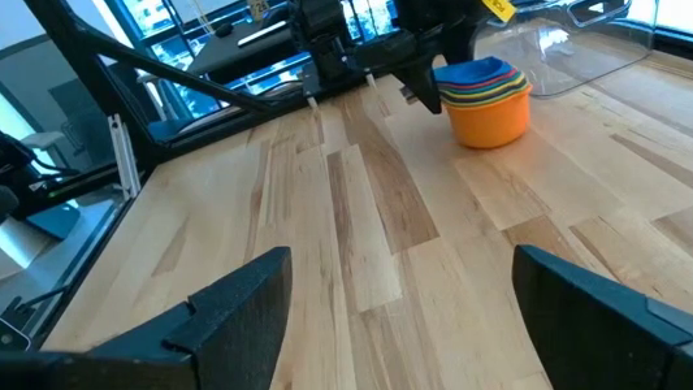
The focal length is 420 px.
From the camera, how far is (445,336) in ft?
0.889

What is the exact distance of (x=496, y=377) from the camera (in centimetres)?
23.7

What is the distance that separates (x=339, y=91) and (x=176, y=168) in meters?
0.309

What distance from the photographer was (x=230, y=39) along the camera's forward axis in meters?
1.222

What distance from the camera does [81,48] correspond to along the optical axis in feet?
2.184

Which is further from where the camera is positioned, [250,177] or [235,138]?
[235,138]

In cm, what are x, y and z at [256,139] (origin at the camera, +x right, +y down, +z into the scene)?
(-14.6, -9.1, 69.8)

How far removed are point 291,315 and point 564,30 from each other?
404mm

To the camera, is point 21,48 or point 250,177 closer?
point 250,177

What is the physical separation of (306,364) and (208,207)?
1.050ft

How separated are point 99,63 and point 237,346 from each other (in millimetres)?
751

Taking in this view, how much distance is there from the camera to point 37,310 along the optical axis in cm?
46.1

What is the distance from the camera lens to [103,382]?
4.2 centimetres

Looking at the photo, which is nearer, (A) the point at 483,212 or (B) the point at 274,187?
(A) the point at 483,212

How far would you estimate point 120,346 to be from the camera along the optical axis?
0.198 ft

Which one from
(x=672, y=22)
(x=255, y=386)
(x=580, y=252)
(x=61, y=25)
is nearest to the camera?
(x=255, y=386)

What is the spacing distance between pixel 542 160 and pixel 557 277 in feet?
1.085

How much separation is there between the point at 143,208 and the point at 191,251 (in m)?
0.204

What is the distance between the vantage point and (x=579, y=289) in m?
0.076

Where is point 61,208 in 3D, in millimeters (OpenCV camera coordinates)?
(-541, 26, 822)

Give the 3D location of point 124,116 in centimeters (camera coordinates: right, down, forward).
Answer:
(-37.5, -13.4, 72.6)

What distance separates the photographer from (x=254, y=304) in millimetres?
80

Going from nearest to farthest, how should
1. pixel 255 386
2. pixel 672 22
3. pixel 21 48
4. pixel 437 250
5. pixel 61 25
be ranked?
pixel 255 386, pixel 437 250, pixel 672 22, pixel 61 25, pixel 21 48
